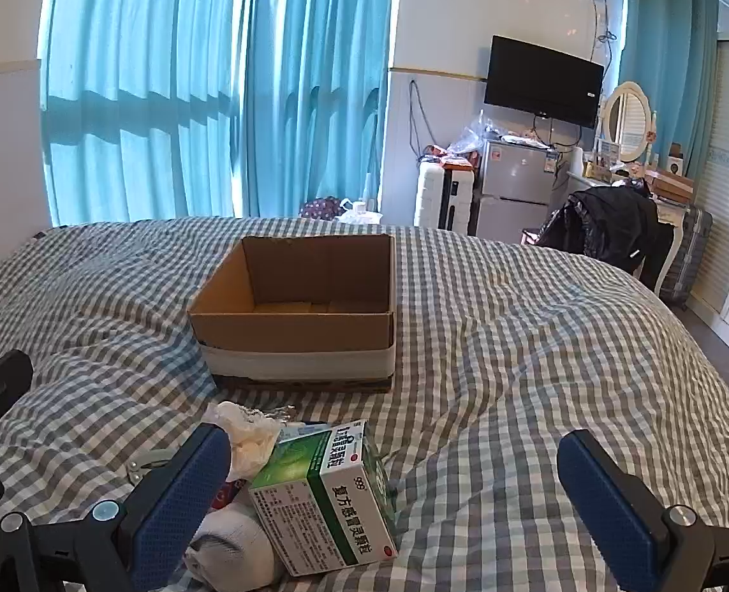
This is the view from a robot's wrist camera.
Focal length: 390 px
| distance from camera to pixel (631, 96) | 181.7 centimetres |
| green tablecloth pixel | not in view |
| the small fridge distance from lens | 195.6 centimetres |
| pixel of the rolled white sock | (234, 554) |
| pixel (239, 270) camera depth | 53.2 centimetres |
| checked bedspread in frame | YES |
